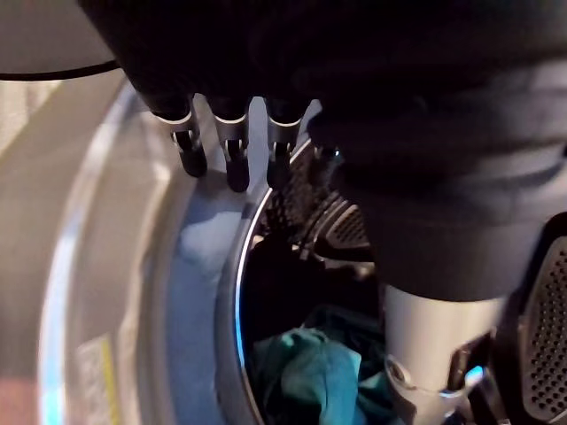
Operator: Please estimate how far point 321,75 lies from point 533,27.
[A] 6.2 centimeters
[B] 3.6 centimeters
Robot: B
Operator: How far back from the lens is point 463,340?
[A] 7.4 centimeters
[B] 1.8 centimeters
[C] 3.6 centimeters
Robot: A
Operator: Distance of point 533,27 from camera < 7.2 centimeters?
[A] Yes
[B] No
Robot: A
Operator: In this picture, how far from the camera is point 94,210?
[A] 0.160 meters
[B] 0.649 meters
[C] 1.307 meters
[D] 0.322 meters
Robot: A
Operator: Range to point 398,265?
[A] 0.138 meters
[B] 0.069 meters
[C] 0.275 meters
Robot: B
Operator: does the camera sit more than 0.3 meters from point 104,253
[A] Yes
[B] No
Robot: B
